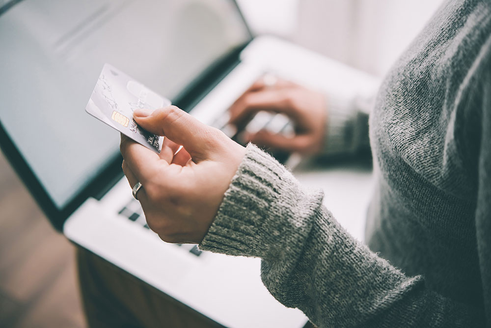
Is the knit sleeve cuff seen at <260, 209> small enough across to fit a 30 millimeters opening?
Answer: nope
What's the camera's distance to the credit card (millimetres)?
Answer: roughly 406 millimeters
Measure how far the credit card seen at <123, 104> and the knit sleeve cuff seen at <260, 209> are from each other. In millimetres, please.
Answer: roughly 132 millimeters
